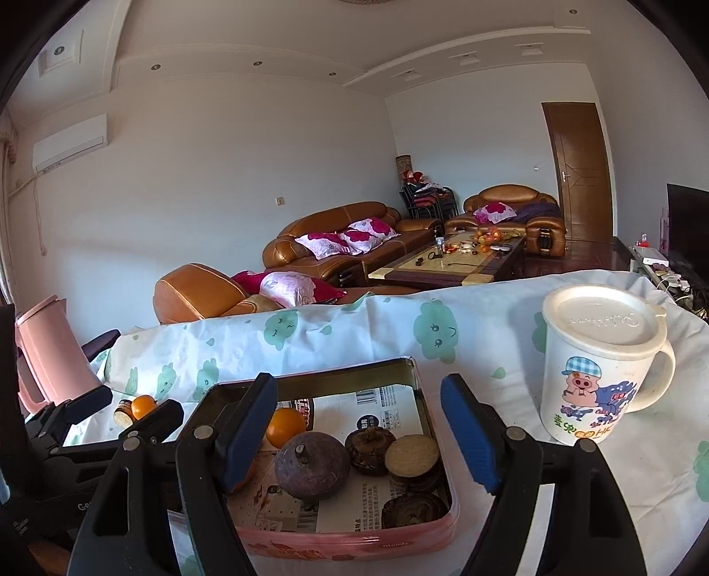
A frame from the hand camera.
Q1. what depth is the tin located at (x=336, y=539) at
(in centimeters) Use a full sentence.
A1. From where the picture was taken, the tin located at (x=336, y=539) is about 9 centimeters away.

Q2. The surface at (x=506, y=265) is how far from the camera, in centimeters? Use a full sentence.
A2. From the lens, the surface at (x=506, y=265) is about 153 centimeters away.

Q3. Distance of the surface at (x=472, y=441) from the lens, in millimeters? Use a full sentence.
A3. Along the camera's viewing axis, the surface at (x=472, y=441) is 75 millimeters out.

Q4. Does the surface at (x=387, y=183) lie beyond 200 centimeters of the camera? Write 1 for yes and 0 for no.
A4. 1

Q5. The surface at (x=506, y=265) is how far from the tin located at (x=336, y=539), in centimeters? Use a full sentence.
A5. The direct distance between the tin located at (x=336, y=539) and the surface at (x=506, y=265) works out to 176 centimeters.

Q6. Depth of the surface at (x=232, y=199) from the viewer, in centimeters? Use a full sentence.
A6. The surface at (x=232, y=199) has a depth from the camera of 233 centimeters.

